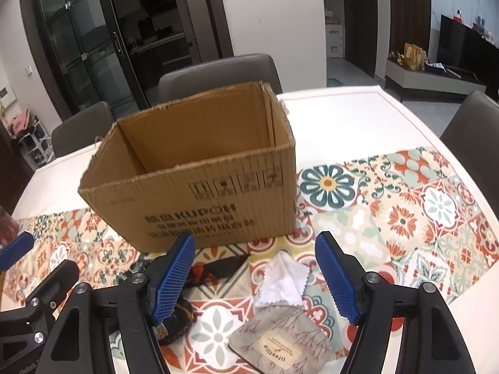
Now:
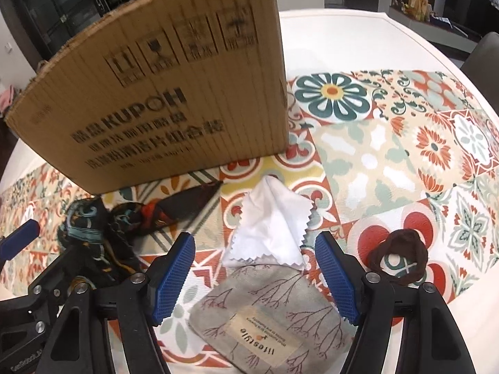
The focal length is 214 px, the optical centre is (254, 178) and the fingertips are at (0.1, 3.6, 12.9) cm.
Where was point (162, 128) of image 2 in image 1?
[216, 222]
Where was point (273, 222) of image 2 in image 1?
[285, 281]
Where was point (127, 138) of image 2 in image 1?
[189, 225]
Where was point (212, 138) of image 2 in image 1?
[246, 228]
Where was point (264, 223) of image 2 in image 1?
[279, 282]
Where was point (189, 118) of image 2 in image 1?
[235, 218]
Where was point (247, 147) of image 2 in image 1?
[268, 231]
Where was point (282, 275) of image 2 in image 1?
[291, 311]
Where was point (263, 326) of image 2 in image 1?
[278, 343]
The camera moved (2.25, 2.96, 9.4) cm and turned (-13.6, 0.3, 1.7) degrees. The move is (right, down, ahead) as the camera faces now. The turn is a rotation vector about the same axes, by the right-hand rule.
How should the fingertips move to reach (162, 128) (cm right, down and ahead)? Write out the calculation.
Same point in image 1: (216, 222)
Lens distortion: too large to triangulate
Depth ≈ 13.7 cm
Right of the camera ≈ -6.5 cm
Down from the camera ≈ -3.5 cm
From the fingertips = (right, down, depth) − fingertips = (-6.5, -3.5, 13.7) − (0.1, 3.6, 12.9) = (-6.6, -7.1, 0.8) cm
Between the fingers? no
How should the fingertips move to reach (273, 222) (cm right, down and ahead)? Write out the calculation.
Same point in image 1: (285, 281)
Lens distortion: too large to triangulate
Depth ≈ 13.6 cm
Right of the camera = (x − centre x) × depth / focal length = (273 − 254) × 13.6 / 214 = 1.2 cm
Down from the camera = (y − centre y) × depth / focal length = (222 − 178) × 13.6 / 214 = 2.8 cm
From the fingertips = (right, down, depth) − fingertips = (1.2, 2.8, 13.6) − (0.1, 3.6, 12.9) = (1.1, -0.8, 0.7) cm
Between the fingers? maybe
